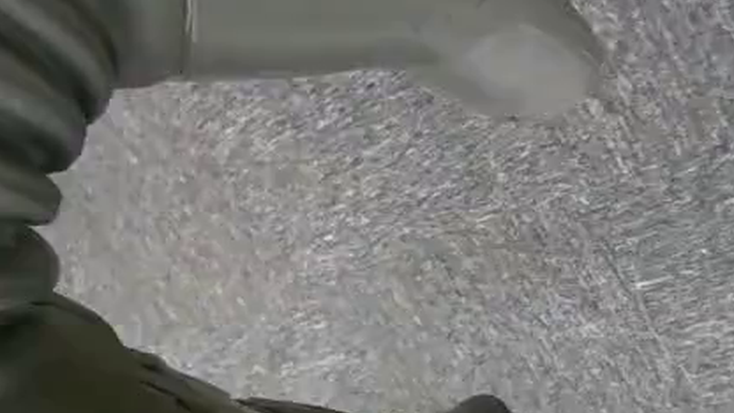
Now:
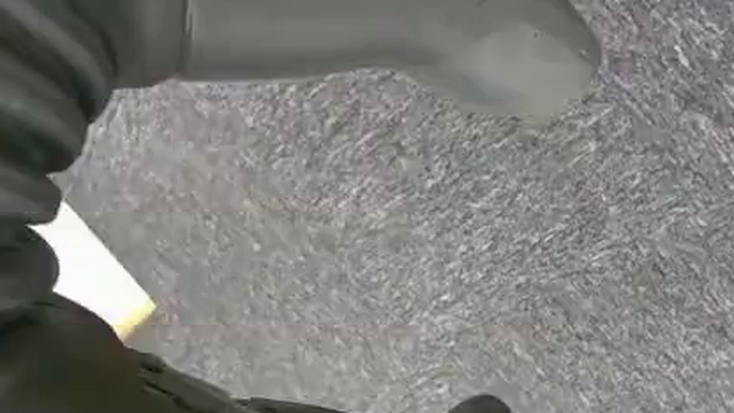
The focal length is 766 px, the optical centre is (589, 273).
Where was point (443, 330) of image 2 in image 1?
[325, 269]
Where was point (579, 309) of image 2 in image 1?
[460, 267]
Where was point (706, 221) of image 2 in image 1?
[588, 200]
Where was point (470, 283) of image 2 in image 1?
[355, 227]
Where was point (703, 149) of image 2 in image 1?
[591, 132]
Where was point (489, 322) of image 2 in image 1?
[371, 267]
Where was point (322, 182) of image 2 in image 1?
[208, 105]
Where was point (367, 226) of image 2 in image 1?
[254, 157]
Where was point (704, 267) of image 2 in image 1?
[583, 243]
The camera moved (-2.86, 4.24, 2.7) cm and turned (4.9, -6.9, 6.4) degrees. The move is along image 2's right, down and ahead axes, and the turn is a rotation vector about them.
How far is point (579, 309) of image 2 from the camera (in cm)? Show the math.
Match in image 1: (460, 267)
Lens distortion: small
With the camera's turn undone = (460, 267) rotated by (-4.9, 6.9, -6.4) degrees = (557, 341)
Disparity in y = 341 - 309 = 32 px
Pixels from centre = 341 - 273 = 68 px
Depth = (focal length · move down - pixels from centre · move ahead) / disparity = (766 · 4.24 - 68 · 2.7) / 32 = (3247.84 - 183.6) / 32 = 3064.24 / 32 = 95.8 cm
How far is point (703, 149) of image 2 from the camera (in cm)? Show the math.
Match in image 1: (591, 132)
Lens distortion: small
With the camera's turn undone = (591, 132) rotated by (-4.9, 6.9, -6.4) degrees = (671, 194)
Disparity in y = 194 - 149 = 45 px
Pixels from centre = 194 - 273 = -79 px
Depth = (focal length · move down - pixels from centre · move ahead) / disparity = (766 · 4.24 - (-79) · 2.7) / 45 = (3247.84 - (-213.3)) / 45 = 3461.14 / 45 = 76.9 cm
